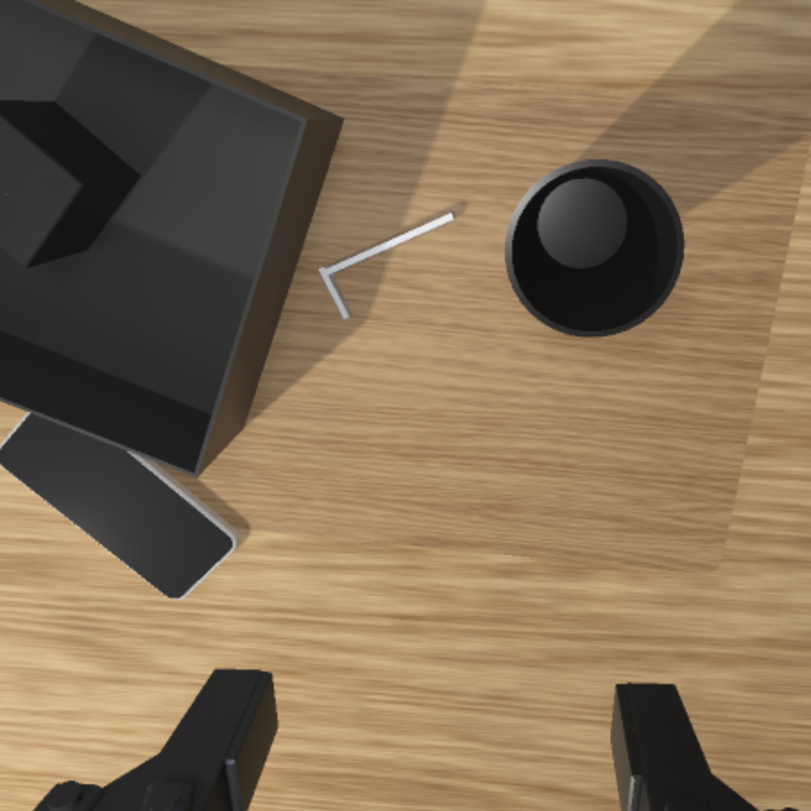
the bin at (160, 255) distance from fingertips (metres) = 0.36
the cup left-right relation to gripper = right
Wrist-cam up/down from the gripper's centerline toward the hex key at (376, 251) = up
